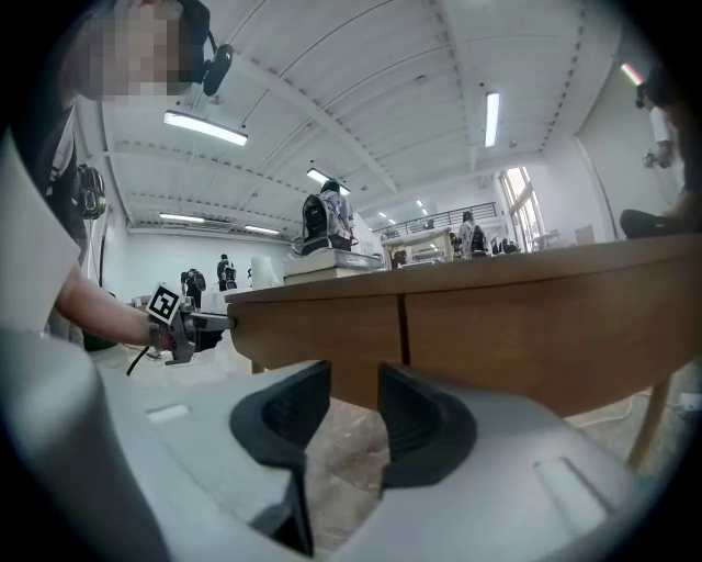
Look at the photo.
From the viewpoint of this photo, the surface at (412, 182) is 3.74 m away.
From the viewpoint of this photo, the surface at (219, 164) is 2.21 m away.
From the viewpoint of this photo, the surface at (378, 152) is 2.74 m away.
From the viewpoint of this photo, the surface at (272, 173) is 2.96 m away.
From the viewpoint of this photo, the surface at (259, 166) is 2.63 m away.
